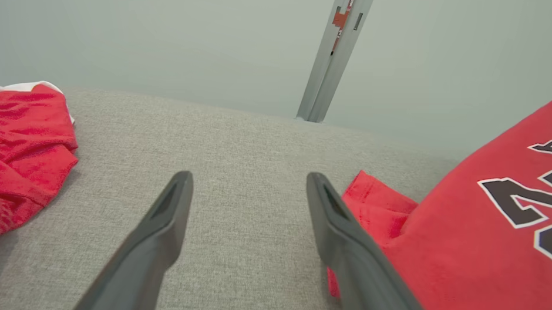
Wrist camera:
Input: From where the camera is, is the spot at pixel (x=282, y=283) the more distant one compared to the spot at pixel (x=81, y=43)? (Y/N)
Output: N
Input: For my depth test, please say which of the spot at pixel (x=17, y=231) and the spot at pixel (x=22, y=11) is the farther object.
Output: The spot at pixel (x=22, y=11)
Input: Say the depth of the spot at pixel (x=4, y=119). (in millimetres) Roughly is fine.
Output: 195mm
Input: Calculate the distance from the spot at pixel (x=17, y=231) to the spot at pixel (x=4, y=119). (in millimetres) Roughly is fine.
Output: 96mm
